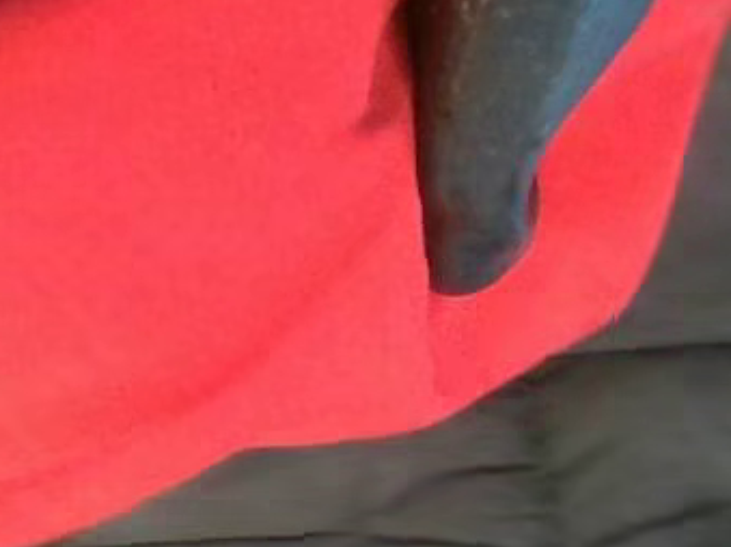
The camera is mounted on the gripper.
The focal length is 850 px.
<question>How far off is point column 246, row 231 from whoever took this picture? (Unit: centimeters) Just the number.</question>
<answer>6.1</answer>
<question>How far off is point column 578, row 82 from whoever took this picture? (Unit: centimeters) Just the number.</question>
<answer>6.2</answer>
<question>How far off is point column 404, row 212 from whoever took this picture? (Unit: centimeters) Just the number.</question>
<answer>7.1</answer>
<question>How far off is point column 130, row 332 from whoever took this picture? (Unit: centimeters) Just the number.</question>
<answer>6.1</answer>
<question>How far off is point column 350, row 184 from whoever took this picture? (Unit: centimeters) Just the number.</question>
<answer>6.4</answer>
